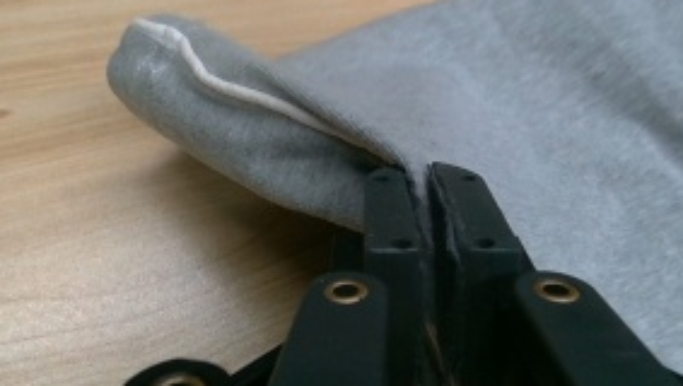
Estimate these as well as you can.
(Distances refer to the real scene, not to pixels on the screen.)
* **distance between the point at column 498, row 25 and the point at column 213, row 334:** 174mm
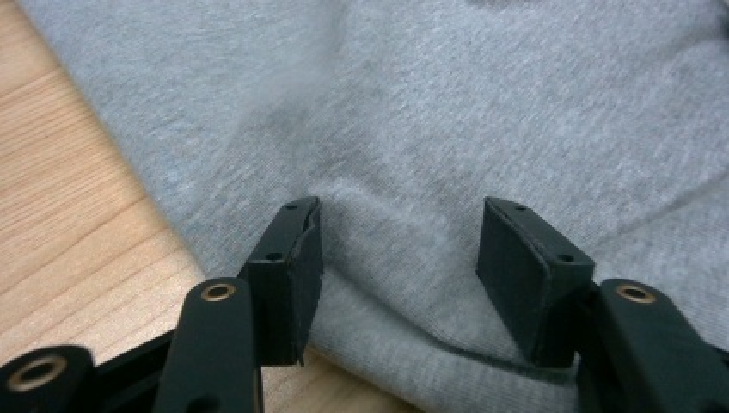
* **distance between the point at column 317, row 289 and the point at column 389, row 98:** 69mm
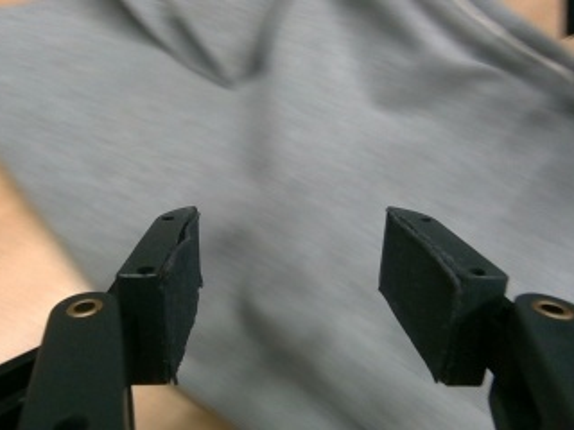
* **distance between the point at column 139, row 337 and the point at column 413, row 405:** 110mm
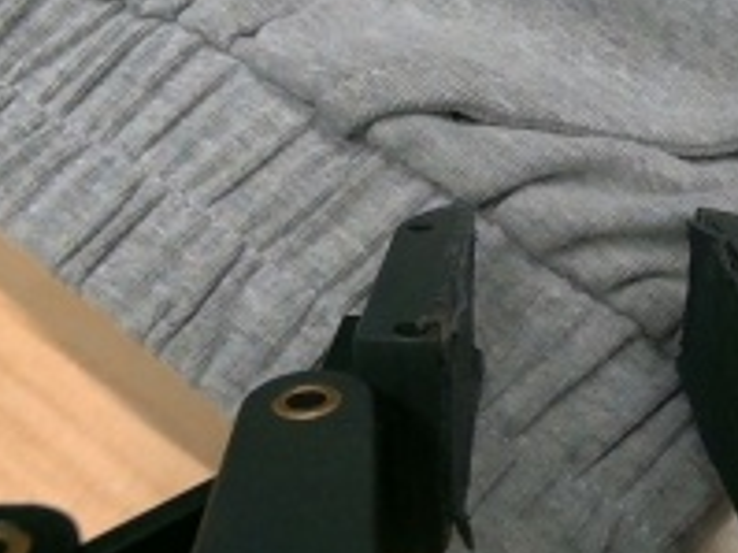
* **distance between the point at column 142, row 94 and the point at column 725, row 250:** 98mm
